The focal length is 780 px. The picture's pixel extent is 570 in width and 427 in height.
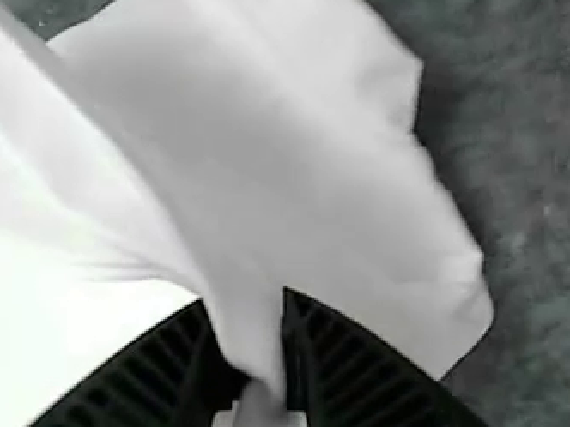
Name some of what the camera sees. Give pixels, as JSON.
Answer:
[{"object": "white shirt", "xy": [263, 107]}]

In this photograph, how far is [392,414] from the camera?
3.86 inches

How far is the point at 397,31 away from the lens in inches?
7.37

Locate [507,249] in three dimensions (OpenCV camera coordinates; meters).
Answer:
(0.055, 0.009, 0.193)

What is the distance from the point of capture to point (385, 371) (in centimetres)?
10.7

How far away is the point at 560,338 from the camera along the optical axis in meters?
0.196

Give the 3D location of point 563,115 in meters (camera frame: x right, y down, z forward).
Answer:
(0.069, -0.024, 0.191)

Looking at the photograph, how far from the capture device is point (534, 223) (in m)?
0.192

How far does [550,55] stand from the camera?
190 millimetres

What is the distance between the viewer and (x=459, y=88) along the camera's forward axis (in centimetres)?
18.9

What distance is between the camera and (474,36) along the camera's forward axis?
0.618 feet

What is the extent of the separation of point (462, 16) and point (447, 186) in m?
0.041
